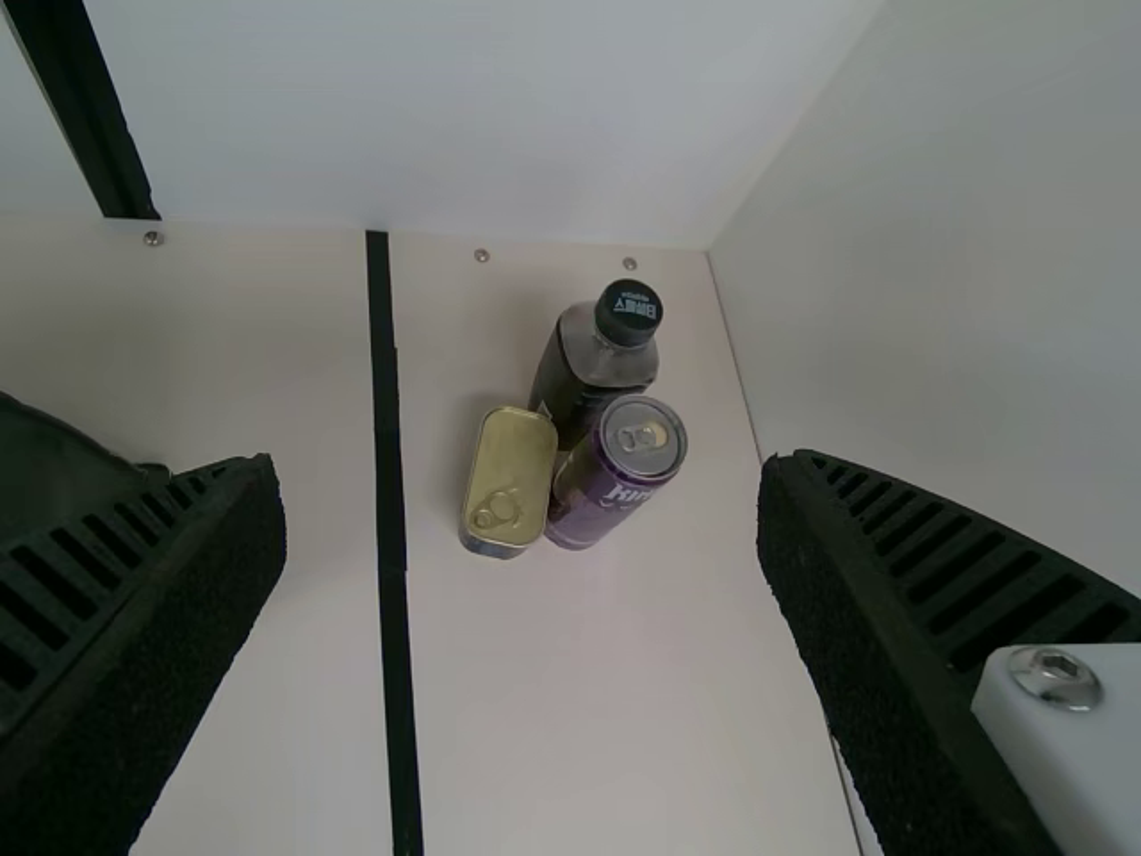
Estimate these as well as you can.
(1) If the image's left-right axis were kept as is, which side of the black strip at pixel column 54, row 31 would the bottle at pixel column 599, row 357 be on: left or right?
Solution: right
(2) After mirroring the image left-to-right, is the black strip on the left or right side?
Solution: right
